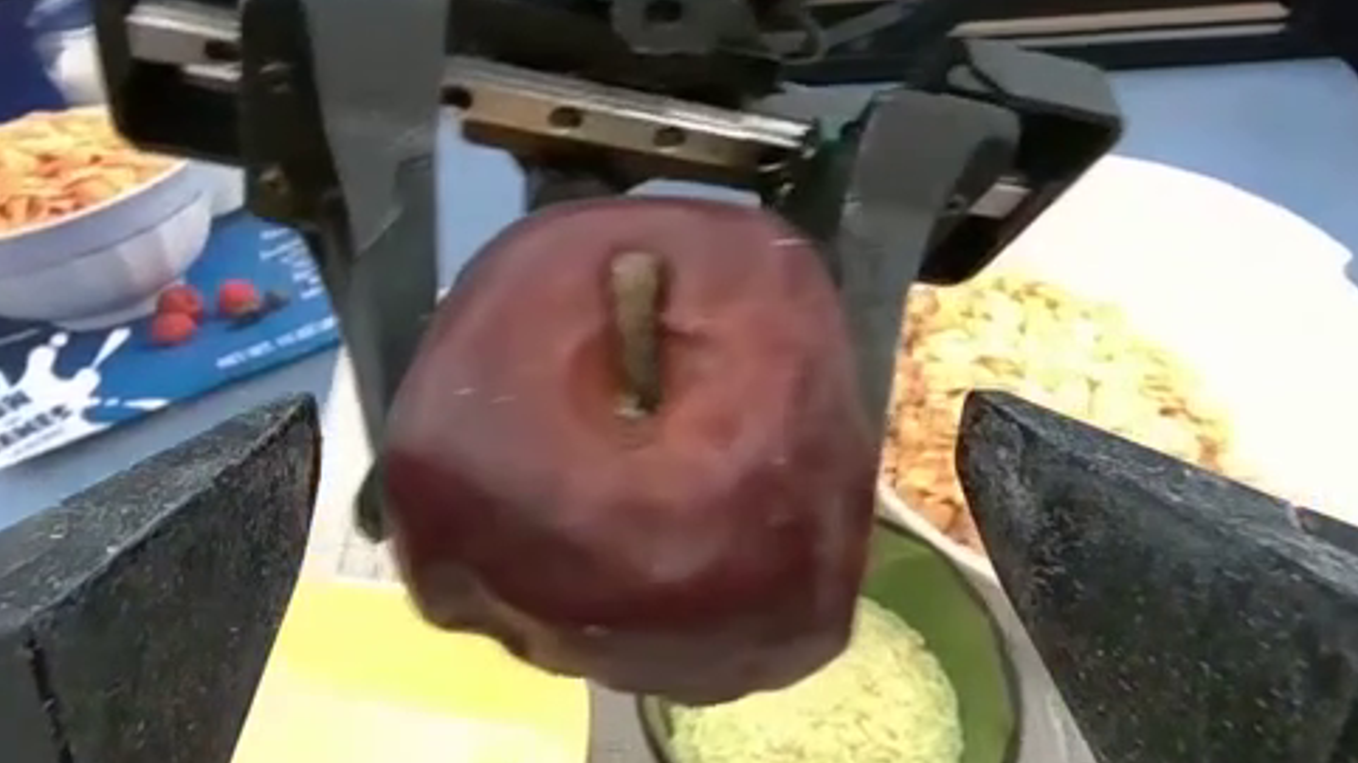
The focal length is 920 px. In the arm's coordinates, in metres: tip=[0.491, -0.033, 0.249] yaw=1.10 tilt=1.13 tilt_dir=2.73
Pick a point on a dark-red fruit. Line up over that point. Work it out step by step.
Dark-red fruit: at (629, 460)
Spot straight below the gripper: (649, 446)
Gap right in the picture ≈ -0.001 m
Gap up in the picture ≈ -0.009 m
Picture right, in the arm's axes = (cos(yaw), sin(yaw)) = (cos(1.10), sin(1.10)) = (0.454, 0.891)
Picture up, in the arm's axes = (-sin(yaw), cos(yaw)) = (-0.891, 0.454)
Move = gap right * picture right + gap up * picture up = -0.001 * (0.454, 0.891) + (-0.009) * (-0.891, 0.454) = (0.008, -0.005) m
New position = tip + move = (0.491, -0.033) + (0.008, -0.005) = (0.499, -0.038) m
Distance to move = sqrt(0.008^2 + (-0.005)^2) = 0.009 m
Lined up to begin with (within 0.02 m)? 0.009 < 0.02, so yes
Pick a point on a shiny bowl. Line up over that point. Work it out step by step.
Shiny bowl: at (917, 584)
Spot straight below the gripper: (649, 446)
Gap right in the picture ≈ 0.065 m
Gap up in the picture ≈ 0.049 m (as if seen from straight overhead; perspective puts the point's pixel below the landing spot)
Picture right, in the arm's axes = (cos(yaw), sin(yaw)) = (cos(1.10), sin(1.10)) = (0.454, 0.891)
Picture up, in the arm's axes = (-sin(yaw), cos(yaw)) = (-0.891, 0.454)
Move = gap right * picture right + gap up * picture up = 0.065 * (0.454, 0.891) + 0.049 * (-0.891, 0.454) = (-0.014, 0.080) m
New position = tip + move = (0.491, -0.033) + (-0.014, 0.080) = (0.477, 0.047) m
Distance to move = sqrt((-0.014)^2 + 0.080^2) = 0.081 m
Lined up to begin with (within 0.02 m)? 0.081 >= 0.02, so no
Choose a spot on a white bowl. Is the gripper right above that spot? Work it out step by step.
White bowl: at (71, 274)
Spot straight below the gripper: (649, 446)
Gap right in the picture ≈ -0.231 m
Gap up in the picture ≈ 0.201 m
Picture right, in the arm's axes = (cos(yaw), sin(yaw)) = (cos(1.10), sin(1.10)) = (0.454, 0.891)
Picture up, in the arm's axes = (-sin(yaw), cos(yaw)) = (-0.891, 0.454)
Move = gap right * picture right + gap up * picture up = -0.231 * (0.454, 0.891) + 0.201 * (-0.891, 0.454) = (-0.284, -0.115) m
New position = tip + move = (0.491, -0.033) + (-0.284, -0.115) = (0.207, -0.148) m
Distance to move = sqrt((-0.284)^2 + (-0.115)^2) = 0.306 m
Lined up (within 0.02 m)? 0.306 >= 0.02, so no
